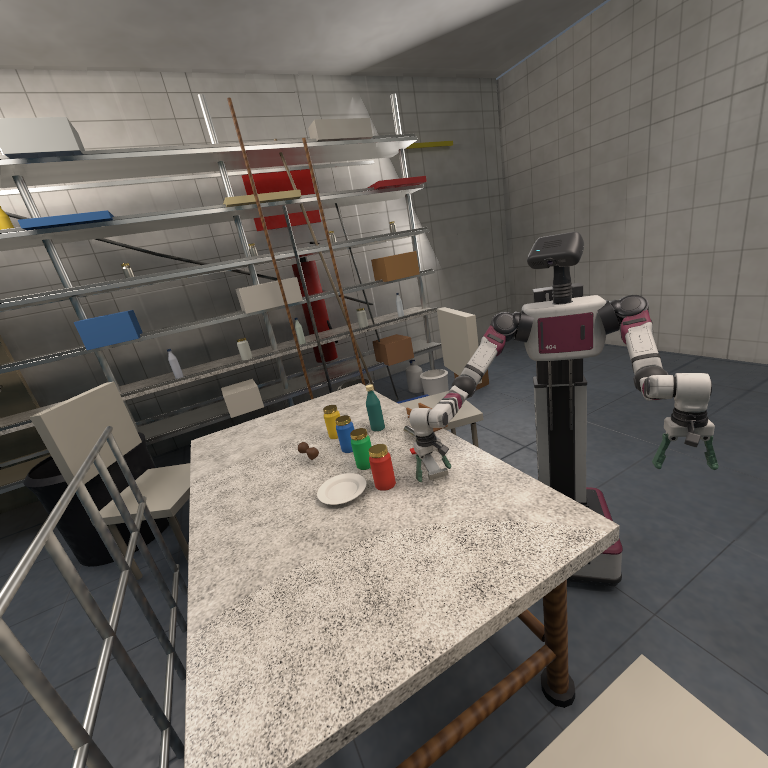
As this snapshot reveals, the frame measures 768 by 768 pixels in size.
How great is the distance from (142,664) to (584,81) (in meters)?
5.891

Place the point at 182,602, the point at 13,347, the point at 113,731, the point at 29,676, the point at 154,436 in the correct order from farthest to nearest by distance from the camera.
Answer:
the point at 13,347, the point at 154,436, the point at 182,602, the point at 113,731, the point at 29,676

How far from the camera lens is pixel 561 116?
411.2 cm

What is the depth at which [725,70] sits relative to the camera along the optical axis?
2895mm

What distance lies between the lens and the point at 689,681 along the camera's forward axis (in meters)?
1.222

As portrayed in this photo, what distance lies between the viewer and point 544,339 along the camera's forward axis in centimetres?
133.6

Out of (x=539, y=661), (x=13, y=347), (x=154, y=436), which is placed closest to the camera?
(x=539, y=661)

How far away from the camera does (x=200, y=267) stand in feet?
9.152

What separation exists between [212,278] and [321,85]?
2.295 metres

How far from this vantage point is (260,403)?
3133mm

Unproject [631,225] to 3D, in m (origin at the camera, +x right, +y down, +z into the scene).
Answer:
(2.620, -1.678, 3.829)

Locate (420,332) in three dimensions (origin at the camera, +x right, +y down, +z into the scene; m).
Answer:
(0.499, -0.705, 4.950)

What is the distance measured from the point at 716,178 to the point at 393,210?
305.6 centimetres

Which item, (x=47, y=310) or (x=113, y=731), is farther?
(x=47, y=310)

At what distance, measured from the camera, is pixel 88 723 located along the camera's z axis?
0.865 m

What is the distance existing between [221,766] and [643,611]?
1.590 m

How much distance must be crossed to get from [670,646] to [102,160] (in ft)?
13.092

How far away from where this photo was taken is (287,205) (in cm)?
302.9

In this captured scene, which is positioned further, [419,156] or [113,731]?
[419,156]

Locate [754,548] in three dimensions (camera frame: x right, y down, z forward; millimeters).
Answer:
(1663, 738, 1623)

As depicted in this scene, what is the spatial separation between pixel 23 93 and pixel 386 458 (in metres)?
4.097

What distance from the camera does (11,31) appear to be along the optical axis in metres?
2.411

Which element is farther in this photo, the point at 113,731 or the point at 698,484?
the point at 698,484
